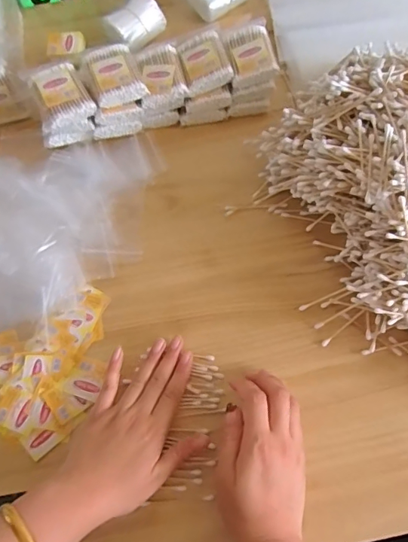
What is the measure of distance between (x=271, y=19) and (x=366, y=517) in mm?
618

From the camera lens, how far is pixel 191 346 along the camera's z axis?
491mm

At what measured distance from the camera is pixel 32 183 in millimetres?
565

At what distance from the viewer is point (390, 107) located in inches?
17.83

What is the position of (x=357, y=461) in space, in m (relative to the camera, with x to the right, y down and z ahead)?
(0.145, 0.181, 0.419)

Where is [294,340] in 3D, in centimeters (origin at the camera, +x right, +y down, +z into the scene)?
(9.5, 7.3, 47.8)

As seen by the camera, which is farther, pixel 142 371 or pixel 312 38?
pixel 312 38

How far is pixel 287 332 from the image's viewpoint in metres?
0.484

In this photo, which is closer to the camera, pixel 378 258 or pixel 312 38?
pixel 378 258

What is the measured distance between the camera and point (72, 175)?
576 millimetres

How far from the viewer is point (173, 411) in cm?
44.4

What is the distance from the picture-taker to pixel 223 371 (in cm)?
47.2

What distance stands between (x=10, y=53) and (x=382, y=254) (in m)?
0.509

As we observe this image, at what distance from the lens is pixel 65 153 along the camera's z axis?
0.593 meters

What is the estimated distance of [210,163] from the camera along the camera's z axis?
0.576 meters

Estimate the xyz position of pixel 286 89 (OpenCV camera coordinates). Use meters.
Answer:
(0.106, -0.231, 0.602)

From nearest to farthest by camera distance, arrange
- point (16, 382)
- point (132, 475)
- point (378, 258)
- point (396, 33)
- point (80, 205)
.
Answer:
point (132, 475) → point (378, 258) → point (16, 382) → point (80, 205) → point (396, 33)

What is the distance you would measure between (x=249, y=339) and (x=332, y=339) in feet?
0.284

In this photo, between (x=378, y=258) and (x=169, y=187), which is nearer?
(x=378, y=258)

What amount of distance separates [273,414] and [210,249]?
8.34 inches

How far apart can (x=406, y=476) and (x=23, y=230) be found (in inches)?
18.34

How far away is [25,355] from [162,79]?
35.1 cm

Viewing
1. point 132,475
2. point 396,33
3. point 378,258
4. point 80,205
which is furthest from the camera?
point 396,33
